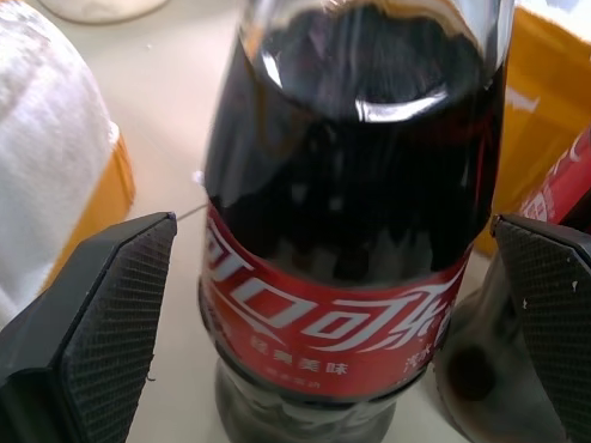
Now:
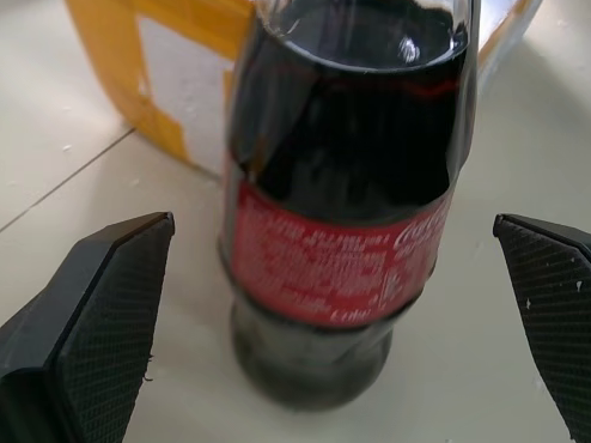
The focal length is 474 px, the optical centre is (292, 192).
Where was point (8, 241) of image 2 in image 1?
hidden
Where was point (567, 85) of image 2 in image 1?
out of view
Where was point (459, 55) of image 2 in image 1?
on the gripper
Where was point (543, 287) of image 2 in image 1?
on the gripper
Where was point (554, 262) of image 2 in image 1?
on the gripper
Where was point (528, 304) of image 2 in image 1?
on the gripper
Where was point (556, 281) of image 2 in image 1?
on the gripper
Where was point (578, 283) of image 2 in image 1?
on the gripper
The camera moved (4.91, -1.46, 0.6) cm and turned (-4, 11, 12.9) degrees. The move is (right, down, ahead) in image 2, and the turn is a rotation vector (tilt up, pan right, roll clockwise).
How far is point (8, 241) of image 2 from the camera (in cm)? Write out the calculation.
Match in image 1: hidden, so can't triangulate
Estimated depth ≈ 20.2 cm
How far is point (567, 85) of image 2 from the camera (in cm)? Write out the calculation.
Match in image 1: out of view, so can't triangulate
Estimated depth ≈ 28.8 cm
